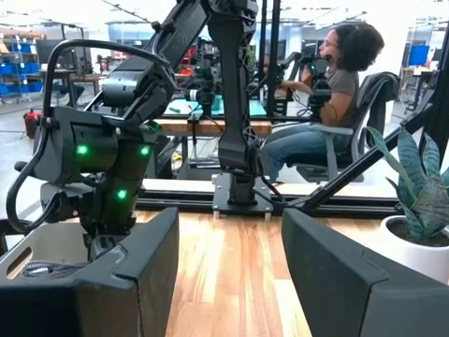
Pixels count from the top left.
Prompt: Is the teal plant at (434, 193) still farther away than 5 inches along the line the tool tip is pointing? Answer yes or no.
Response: yes

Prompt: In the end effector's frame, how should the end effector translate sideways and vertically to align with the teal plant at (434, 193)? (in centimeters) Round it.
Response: 28 centimeters to the right / 11 centimeters down

